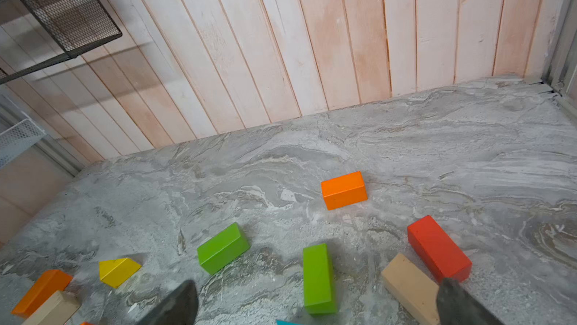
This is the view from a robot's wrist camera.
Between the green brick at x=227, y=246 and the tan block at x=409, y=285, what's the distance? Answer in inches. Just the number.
9.2
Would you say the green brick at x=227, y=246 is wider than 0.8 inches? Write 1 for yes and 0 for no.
1
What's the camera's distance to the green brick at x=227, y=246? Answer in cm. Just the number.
33.1
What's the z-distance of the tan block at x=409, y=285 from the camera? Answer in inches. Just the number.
9.0
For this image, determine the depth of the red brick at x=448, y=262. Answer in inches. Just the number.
9.2
